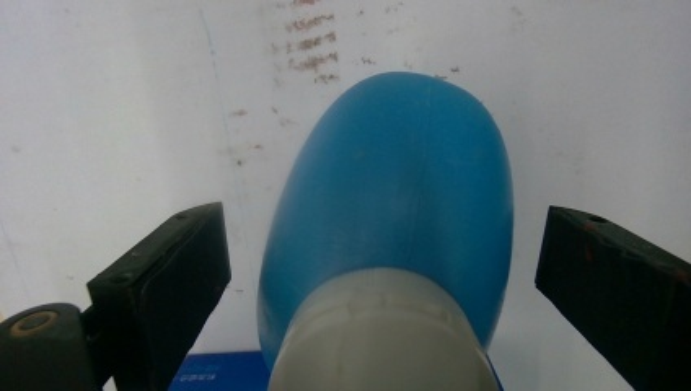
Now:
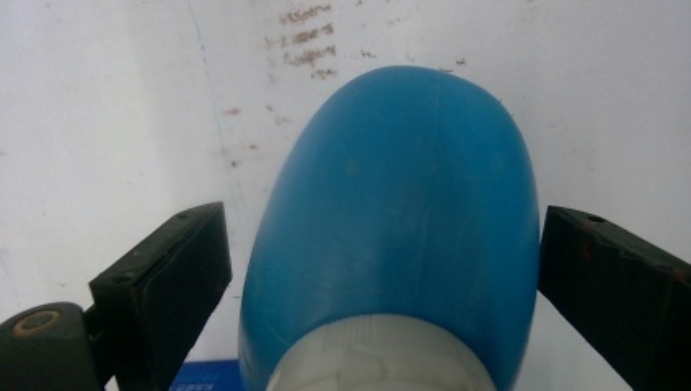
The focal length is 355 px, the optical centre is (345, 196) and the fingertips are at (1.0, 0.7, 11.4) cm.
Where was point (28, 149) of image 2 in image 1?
[42, 145]
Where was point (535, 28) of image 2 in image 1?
[524, 39]
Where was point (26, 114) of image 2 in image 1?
[42, 112]
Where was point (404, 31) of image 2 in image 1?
[402, 40]
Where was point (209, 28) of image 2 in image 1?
[219, 34]
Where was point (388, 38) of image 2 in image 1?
[387, 46]
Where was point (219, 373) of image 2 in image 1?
[220, 364]
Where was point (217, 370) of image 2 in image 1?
[218, 361]
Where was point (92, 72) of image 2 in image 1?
[106, 73]
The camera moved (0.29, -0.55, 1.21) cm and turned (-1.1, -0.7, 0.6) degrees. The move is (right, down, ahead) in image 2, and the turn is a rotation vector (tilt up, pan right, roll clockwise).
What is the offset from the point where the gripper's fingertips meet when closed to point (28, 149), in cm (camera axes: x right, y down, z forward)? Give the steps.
In image 1: (42, 145)
Lens distortion: small
Without the rotation = (42, 145) rotated by (1.1, 0.7, -0.6) degrees = (48, 142)
Parallax in x = 48 - 28 = 20 px
Pixels from centre = 48 - 345 = -297 px
Depth = (focal length * move right - pixels from centre * move ahead) / parallax = (355 * 0.29 - (-297) * 1.21) / 20 = (102.95 - (-359.37)) / 20 = 462.32 / 20 = 23.1 cm
Right of the camera: about -20.9 cm
Down from the camera: about -3.1 cm
Offset = (right, down, depth) - fingertips = (-20.9, -3.1, 23.1) - (1.0, 0.7, 11.4) = (-21.9, -3.8, 11.7) cm
If I closed now, would that point be between the fingertips? no
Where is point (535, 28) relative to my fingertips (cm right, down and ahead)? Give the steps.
In image 1: (524, 39)
Lens distortion: small
Without the rotation = (524, 39) rotated by (1.1, 0.7, -0.6) degrees = (529, 28)
Parallax in x = 529 - 535 = -6 px, too small to triangulate
Depth: about 21.1 cm
Right of the camera: about 11.4 cm
Down from the camera: about -10.1 cm
Offset = (right, down, depth) - fingertips = (11.4, -10.1, 21.1) - (1.0, 0.7, 11.4) = (10.4, -10.8, 9.7) cm
If I closed now, would that point be between the fingertips? no
